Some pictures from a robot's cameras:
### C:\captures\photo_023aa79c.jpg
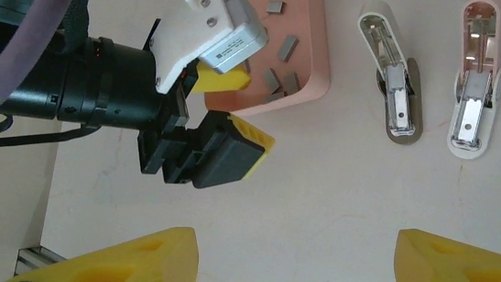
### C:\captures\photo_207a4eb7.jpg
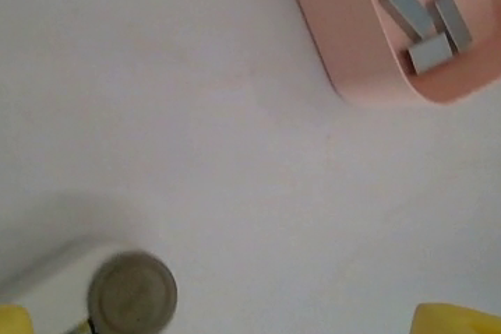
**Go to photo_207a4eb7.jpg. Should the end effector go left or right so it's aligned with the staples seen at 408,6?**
right

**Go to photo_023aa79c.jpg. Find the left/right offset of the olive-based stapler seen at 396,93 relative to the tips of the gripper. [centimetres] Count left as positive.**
-7.8

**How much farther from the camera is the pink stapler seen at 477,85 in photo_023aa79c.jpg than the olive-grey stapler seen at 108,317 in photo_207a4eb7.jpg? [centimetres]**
9.5

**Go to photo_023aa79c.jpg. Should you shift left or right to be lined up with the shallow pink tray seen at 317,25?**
right

